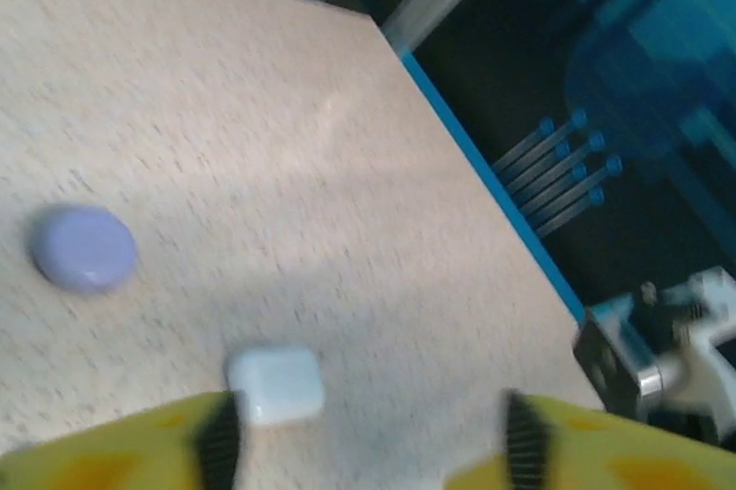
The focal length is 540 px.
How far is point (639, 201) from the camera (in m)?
0.649
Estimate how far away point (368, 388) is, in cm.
37.3
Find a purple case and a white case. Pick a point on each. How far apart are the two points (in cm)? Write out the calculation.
Purple case: pixel (84, 248), depth ~ 27.7 cm
White case: pixel (277, 387), depth ~ 30.3 cm
Offset across the image ~ 12.5 cm
Depth offset = 30.3 - 27.7 = 2.6 cm
Total distance = sqrt(offset across the image**2 + depth offset**2) = sqrt(12.5**2 + 2.6**2) = 12.8 cm
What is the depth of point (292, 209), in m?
0.429
